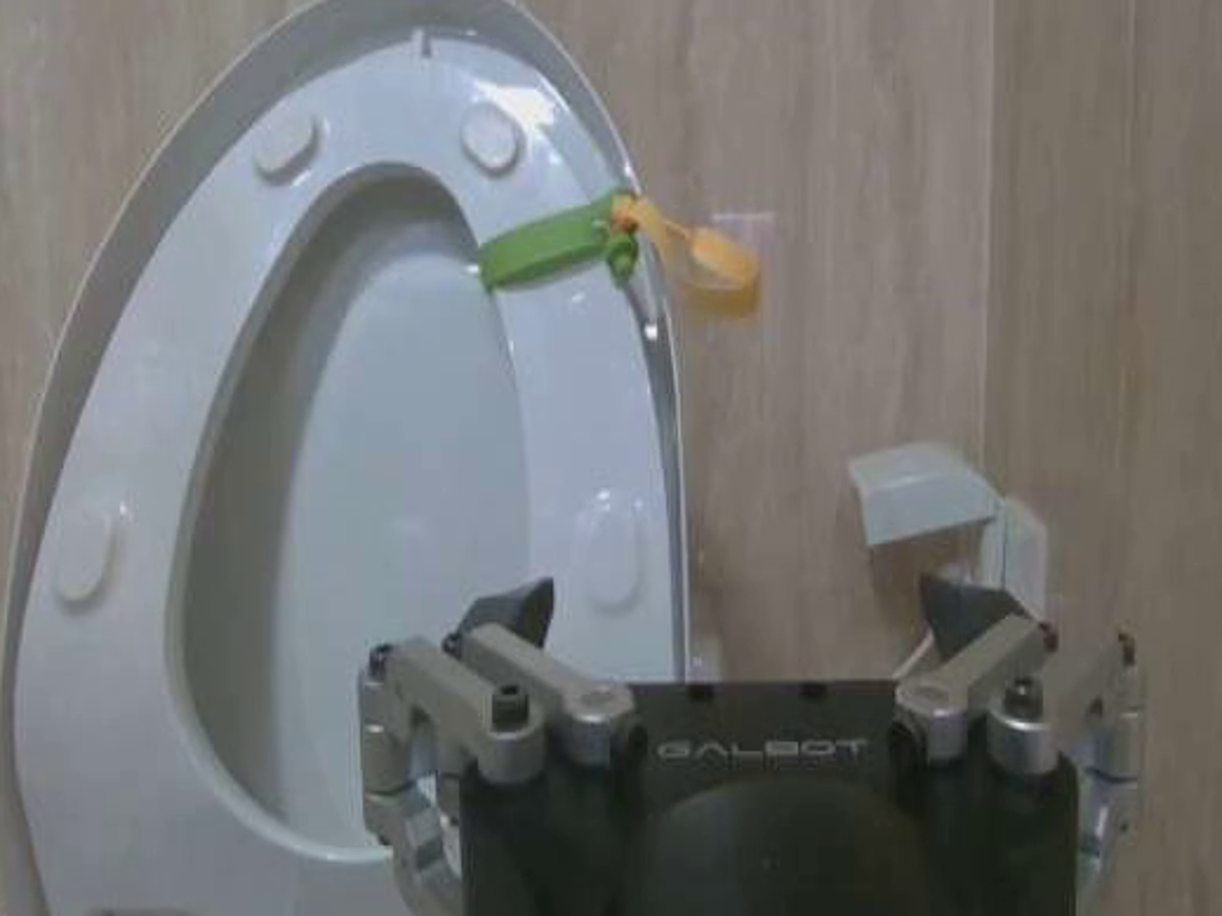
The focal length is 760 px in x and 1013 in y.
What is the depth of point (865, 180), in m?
0.769
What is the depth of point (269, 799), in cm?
47.2
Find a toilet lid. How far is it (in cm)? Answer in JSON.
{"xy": [309, 443], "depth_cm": 49.0}
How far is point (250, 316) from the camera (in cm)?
45.5
